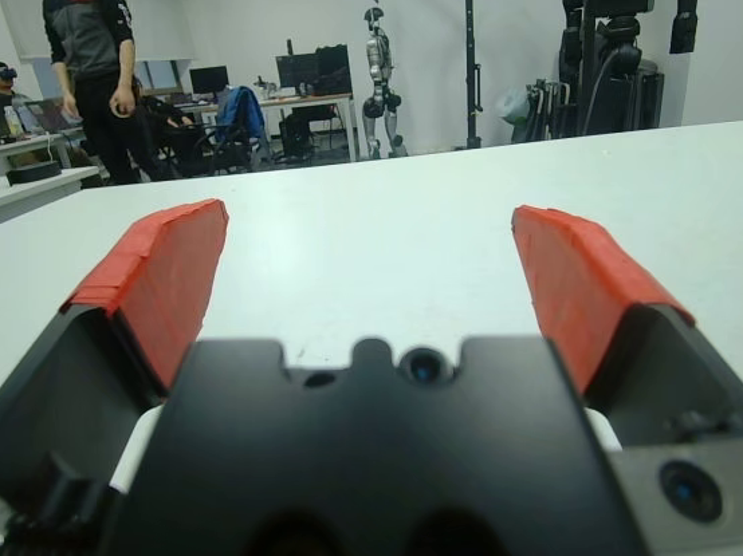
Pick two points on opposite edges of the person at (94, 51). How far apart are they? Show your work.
True size ≈ 39.7 cm
Endpoints: (51, 59), (134, 45)
Apparent size = √((134 - 51)² + (59 - 45)²) = 84 px
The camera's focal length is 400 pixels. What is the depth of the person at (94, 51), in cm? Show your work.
Depth = focal length · true size / apparent size = 400 · 39.7 / 84 = 189.0 cm
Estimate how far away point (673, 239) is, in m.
0.304
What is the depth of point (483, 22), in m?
2.312
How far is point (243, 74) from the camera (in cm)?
448.4
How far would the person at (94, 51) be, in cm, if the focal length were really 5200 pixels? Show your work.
Depth = focal length · true size / apparent size = 5200 · 39.7 / 84 = 2457.6 cm
